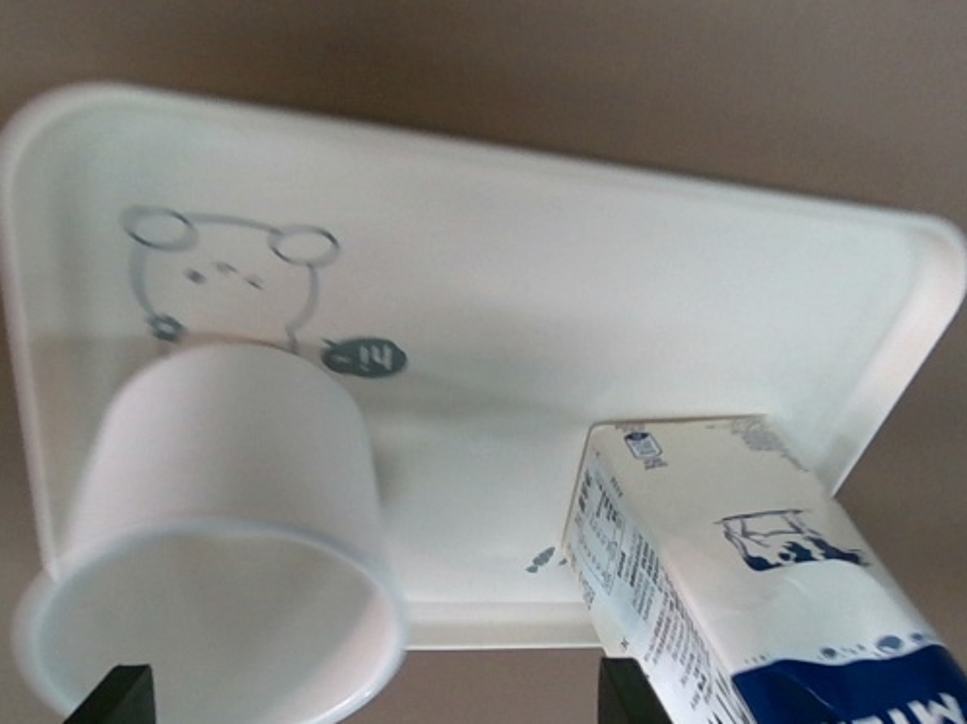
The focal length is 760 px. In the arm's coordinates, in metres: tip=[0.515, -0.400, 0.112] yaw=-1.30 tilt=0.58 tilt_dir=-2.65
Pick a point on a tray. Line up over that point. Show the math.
Tray: pixel (579, 292)
Spot straight below the gripper: (348, 373)
Gap right in the picture ≈ 0.078 m
Gap up in the picture ≈ 0.024 m
Picture right, in the arm's axes = (cos(yaw), sin(yaw)) = (cos(-1.30), sin(-1.30)) = (0.267, -0.964)
Picture up, in the arm's axes = (-sin(yaw), cos(yaw)) = (0.964, 0.267)
Move = gap right * picture right + gap up * picture up = 0.078 * (0.267, -0.964) + 0.024 * (0.964, 0.267) = (0.044, -0.069) m
New position = tip + move = (0.515, -0.400) + (0.044, -0.069) = (0.559, -0.469) m
Distance to move = sqrt(0.044^2 + (-0.069)^2) = 0.082 m
Lined up to begin with (within 0.02 m)? 0.082 >= 0.02, so no
